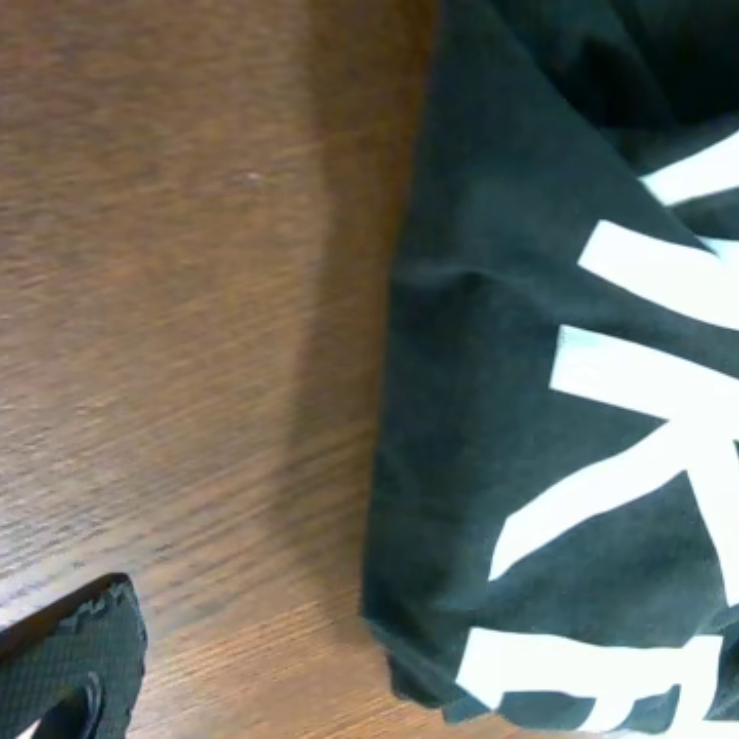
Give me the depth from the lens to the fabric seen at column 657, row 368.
Its depth is about 15.9 cm.
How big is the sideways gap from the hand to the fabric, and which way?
Best guess: 4.5 cm right.
